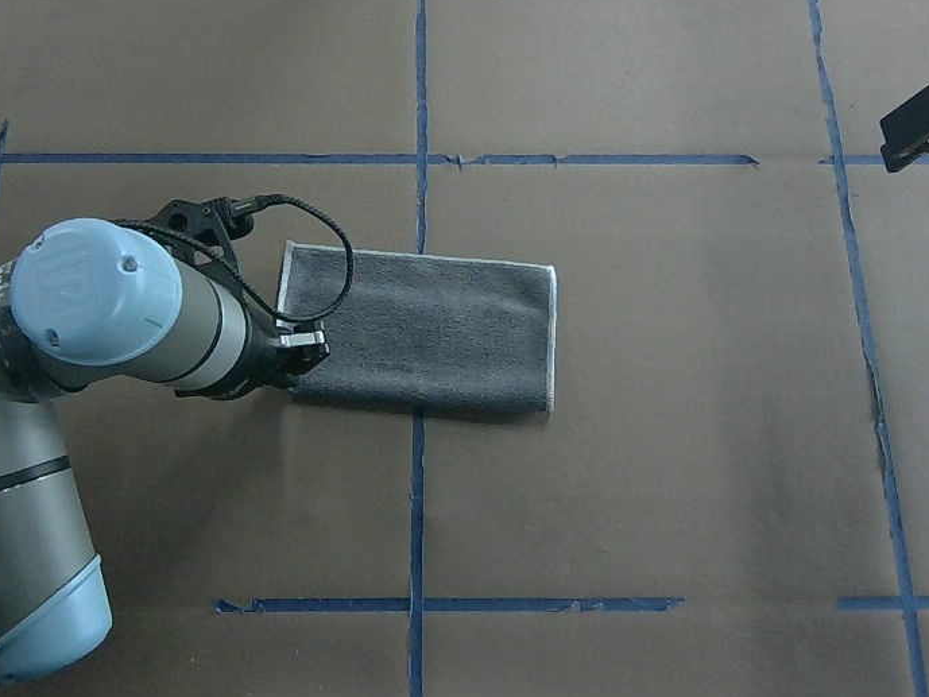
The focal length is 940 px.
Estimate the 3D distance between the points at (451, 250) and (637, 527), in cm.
29.0
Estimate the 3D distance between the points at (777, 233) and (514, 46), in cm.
31.2
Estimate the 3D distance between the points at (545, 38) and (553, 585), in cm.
52.0
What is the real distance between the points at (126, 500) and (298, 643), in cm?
18.7
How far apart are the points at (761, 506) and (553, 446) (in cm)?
17.9
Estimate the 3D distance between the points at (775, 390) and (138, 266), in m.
0.569
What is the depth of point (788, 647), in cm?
74.6
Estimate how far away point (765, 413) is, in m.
0.816
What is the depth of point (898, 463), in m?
0.796
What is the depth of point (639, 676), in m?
0.738
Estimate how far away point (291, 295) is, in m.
0.839
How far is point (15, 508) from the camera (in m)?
0.515
